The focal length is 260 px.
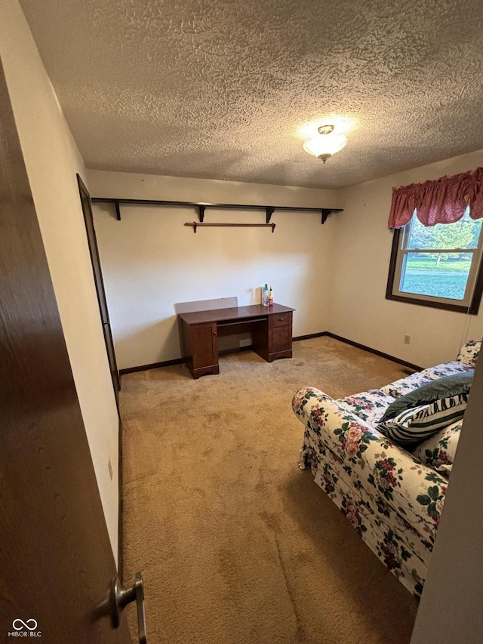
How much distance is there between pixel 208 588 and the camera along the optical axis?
1211 mm

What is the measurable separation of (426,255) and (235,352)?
2721 mm

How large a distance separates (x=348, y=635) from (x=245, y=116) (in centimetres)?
274

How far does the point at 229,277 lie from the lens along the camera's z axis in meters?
3.65

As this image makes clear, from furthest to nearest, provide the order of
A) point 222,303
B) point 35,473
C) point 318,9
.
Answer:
point 222,303 > point 318,9 > point 35,473

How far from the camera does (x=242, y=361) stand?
363cm

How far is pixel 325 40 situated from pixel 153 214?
2.42m

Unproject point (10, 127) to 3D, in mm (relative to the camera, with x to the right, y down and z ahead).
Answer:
(-380, -320, 427)

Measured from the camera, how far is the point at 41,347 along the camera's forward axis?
0.43 metres

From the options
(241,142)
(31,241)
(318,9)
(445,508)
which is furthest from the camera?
(241,142)

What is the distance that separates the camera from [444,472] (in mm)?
1057

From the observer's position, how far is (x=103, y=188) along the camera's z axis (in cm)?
281

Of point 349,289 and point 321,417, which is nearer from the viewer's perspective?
point 321,417

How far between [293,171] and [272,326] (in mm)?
1867

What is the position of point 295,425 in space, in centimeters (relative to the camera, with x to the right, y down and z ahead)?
(47, 91, 228)

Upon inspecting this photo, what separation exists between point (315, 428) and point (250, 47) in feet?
6.07

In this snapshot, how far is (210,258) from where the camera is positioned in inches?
137

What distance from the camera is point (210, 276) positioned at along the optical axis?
11.6ft

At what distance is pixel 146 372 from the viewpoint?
336cm

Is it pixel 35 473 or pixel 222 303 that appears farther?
pixel 222 303

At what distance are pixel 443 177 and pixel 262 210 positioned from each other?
2020 millimetres

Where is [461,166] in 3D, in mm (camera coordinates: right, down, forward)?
(2178, -1539, 2578)

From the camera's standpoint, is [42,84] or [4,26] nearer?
[4,26]
